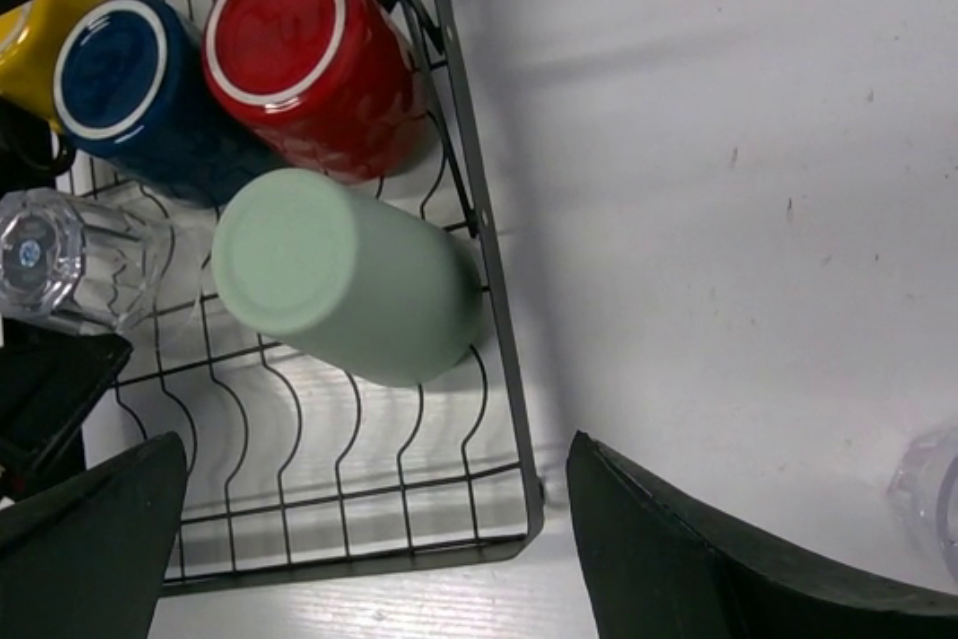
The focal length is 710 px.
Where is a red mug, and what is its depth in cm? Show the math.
Location: (309, 65)
Endpoints: (250, 127), (385, 11)
Size in the image = √((385 - 250)² + (127 - 11)²) = 178 px
Physical size ≈ 7.8 cm
Depth = focal length · physical size / size in the image = 710 · 7.8 / 178 = 31.1 cm
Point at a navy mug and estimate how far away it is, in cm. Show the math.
Location: (139, 108)
Endpoints: (90, 154), (201, 78)
Size in the image = √((201 - 90)² + (154 - 78)²) = 135 px
Physical size ≈ 6.6 cm
Depth = focal length · physical size / size in the image = 710 · 6.6 / 135 = 34.7 cm
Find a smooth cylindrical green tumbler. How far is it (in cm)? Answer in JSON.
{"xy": [325, 270], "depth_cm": 24.3}
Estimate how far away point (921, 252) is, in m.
0.313
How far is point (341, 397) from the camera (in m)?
0.397
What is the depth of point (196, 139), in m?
0.356
